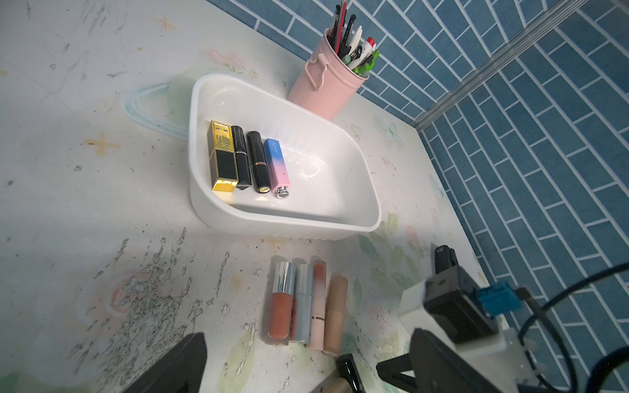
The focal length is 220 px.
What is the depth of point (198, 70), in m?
0.31
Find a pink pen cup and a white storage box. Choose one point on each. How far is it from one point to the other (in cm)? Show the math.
Pink pen cup: at (326, 85), depth ≈ 34.4 cm
White storage box: at (330, 208), depth ≈ 34.9 cm
Gap across the image ≈ 18.0 cm
Depth gap = 34.9 - 34.4 = 0.5 cm
Straight-line distance = √(gap across the image² + depth gap²) = √(18.0² + 0.5²) = 18.0 cm
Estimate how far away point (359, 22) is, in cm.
49.8
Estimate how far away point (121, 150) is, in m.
0.21
